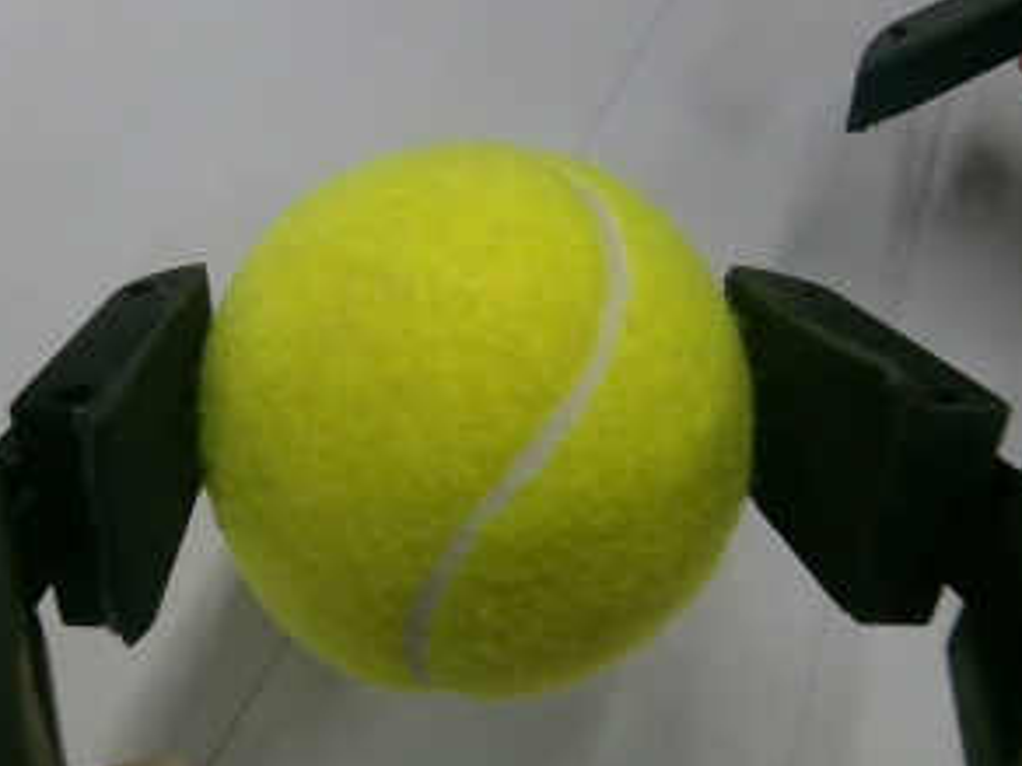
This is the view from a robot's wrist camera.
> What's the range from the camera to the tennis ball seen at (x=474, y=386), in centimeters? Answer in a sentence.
Seen from the camera, the tennis ball seen at (x=474, y=386) lies at a depth of 7.4 cm.
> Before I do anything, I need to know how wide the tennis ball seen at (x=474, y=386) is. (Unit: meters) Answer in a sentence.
The physical width of the tennis ball seen at (x=474, y=386) comes out to 0.064 m.
